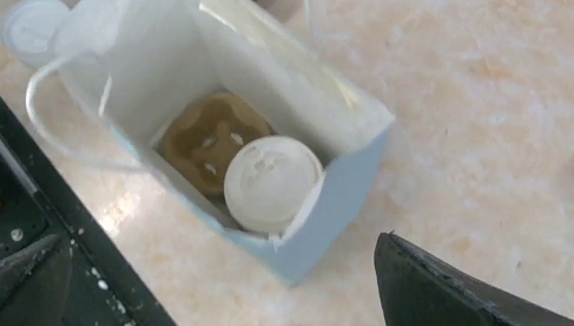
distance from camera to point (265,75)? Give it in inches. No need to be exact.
17 inches

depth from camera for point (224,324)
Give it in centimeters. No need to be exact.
53 centimeters

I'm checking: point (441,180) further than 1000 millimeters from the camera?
no

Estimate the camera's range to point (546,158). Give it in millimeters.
572 millimeters

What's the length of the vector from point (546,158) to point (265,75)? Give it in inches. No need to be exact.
13 inches

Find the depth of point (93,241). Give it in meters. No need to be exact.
0.57 meters

